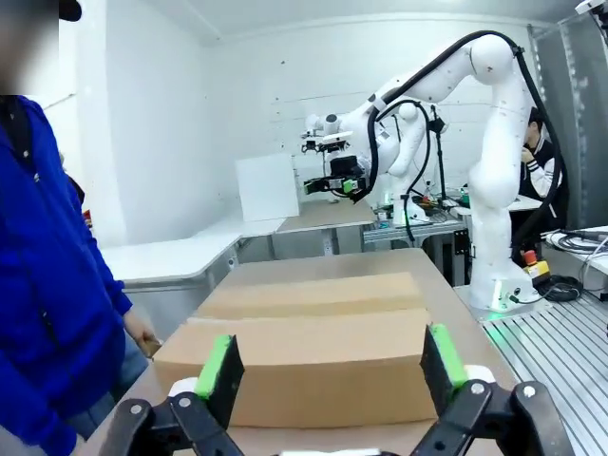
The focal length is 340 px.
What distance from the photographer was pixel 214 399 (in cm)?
10.4

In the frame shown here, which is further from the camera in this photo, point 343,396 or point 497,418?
point 343,396

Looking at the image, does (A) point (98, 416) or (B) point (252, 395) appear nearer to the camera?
(B) point (252, 395)

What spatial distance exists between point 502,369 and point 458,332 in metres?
0.123

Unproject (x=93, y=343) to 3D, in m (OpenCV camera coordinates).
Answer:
(-0.368, 0.196, 0.530)

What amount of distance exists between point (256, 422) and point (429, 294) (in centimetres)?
44.6

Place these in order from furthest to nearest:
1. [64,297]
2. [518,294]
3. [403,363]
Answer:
1. [518,294]
2. [64,297]
3. [403,363]

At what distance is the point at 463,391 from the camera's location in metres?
0.084

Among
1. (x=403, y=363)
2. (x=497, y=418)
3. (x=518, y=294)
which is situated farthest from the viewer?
(x=518, y=294)

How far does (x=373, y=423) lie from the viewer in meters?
0.359

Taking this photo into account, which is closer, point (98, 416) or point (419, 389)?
point (419, 389)

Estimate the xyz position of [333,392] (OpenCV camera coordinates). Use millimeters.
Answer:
(42, 175, 355)

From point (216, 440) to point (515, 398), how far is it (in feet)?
0.271

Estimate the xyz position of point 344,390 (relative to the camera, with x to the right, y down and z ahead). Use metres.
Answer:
(0.053, 0.172, 0.352)

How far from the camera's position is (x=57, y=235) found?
1.568 ft

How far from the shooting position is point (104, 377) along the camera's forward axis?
54.7 centimetres

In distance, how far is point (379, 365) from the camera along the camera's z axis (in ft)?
1.110

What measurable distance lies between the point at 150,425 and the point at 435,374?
3.84 inches

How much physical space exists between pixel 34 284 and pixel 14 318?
6.5 cm

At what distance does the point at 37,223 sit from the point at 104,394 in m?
0.343

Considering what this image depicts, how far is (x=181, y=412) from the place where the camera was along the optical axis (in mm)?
89

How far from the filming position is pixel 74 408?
18.16 inches

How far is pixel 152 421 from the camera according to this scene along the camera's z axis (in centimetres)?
8.9
